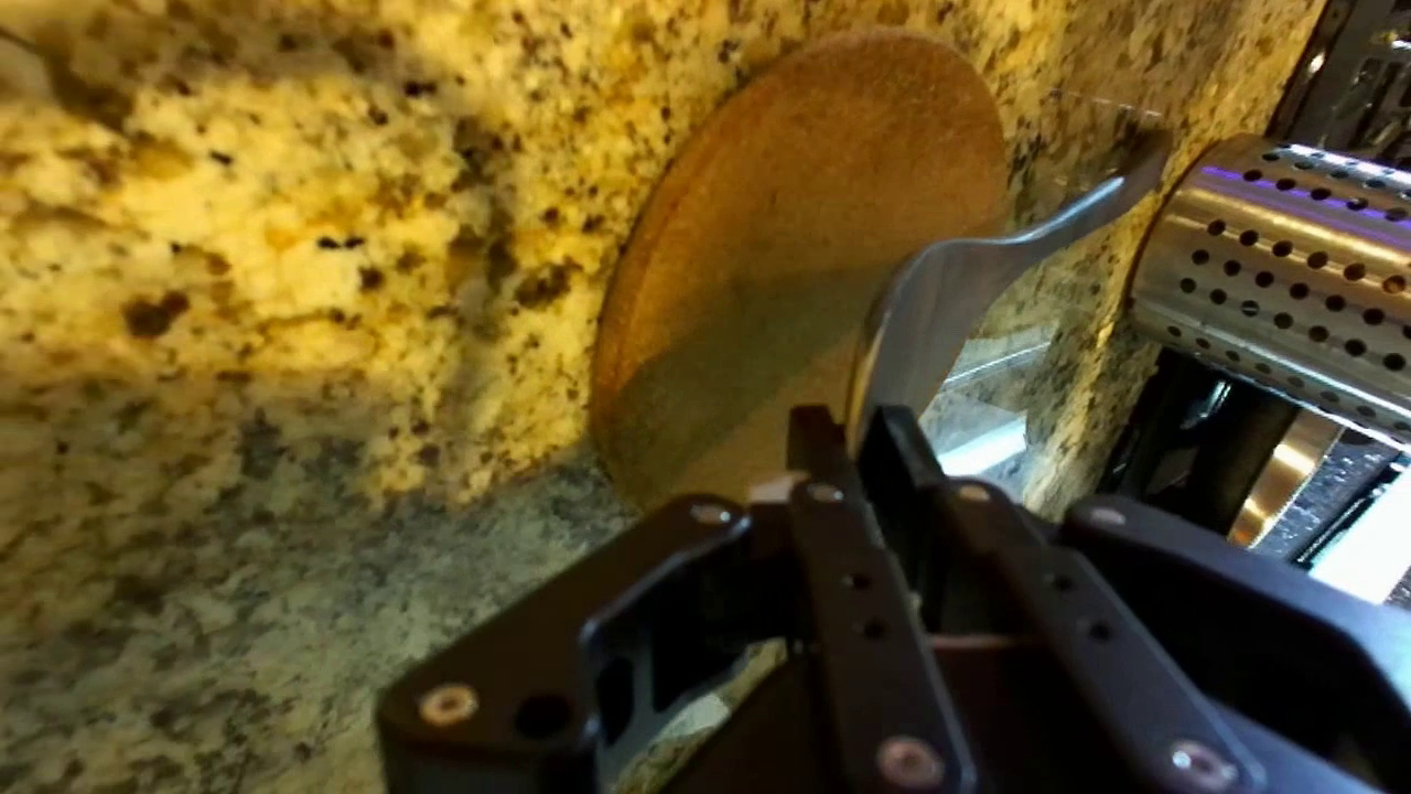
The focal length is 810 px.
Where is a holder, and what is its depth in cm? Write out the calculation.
Pixel: (1279, 266)
Edge pixels: (1258, 384), (1360, 159)
Span in the image = √((1360 − 1258)² + (384 − 159)²) = 247 px
Actual span ≈ 11.6 cm
Depth = focal length × actual span / span in the image = 810 × 11.6 / 247 = 38.0 cm
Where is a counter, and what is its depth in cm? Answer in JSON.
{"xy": [331, 276], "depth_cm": 16.0}
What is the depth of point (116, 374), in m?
0.14
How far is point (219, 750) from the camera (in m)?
0.19
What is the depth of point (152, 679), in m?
0.17
